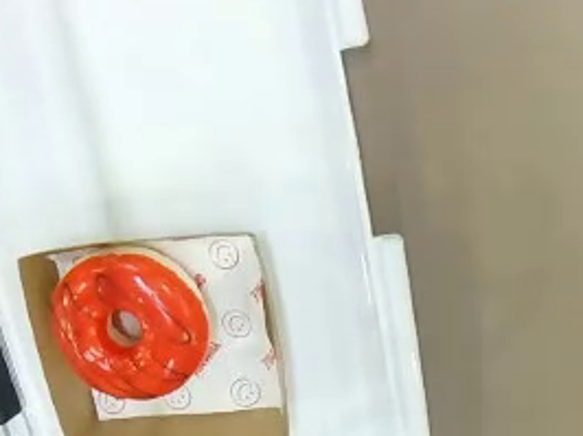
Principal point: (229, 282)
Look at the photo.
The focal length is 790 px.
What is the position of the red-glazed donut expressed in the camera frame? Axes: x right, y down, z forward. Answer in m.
(-0.056, 0.018, 0.431)

